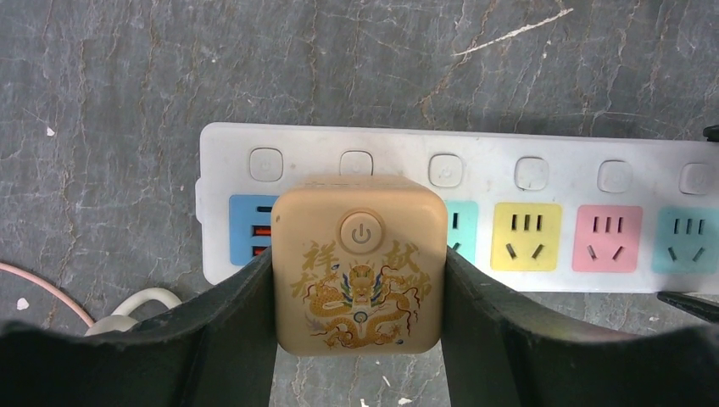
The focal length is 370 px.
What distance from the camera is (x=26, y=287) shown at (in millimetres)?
202

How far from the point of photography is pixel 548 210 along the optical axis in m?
0.172

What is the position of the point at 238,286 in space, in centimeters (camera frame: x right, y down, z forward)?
(-3.4, 2.2, 9.7)

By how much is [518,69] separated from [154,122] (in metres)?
0.197

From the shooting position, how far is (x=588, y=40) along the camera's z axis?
19.7 cm

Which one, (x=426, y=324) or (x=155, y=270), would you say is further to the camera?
(x=155, y=270)

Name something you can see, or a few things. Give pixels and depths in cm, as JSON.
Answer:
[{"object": "grey stone-patterned worktop", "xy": [127, 68], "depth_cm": 19.0}]

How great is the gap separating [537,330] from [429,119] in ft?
0.499

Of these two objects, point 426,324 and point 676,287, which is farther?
point 676,287

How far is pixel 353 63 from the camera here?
19.4cm

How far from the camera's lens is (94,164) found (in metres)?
0.195

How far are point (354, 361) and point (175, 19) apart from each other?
0.211 metres

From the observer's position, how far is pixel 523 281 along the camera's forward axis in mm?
176

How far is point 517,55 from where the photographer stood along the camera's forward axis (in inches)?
7.74

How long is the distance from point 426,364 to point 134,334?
0.186m

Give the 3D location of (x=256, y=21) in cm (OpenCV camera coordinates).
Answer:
(-5.7, -9.5, 18.9)

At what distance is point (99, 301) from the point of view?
20.5 centimetres

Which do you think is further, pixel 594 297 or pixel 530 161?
pixel 594 297
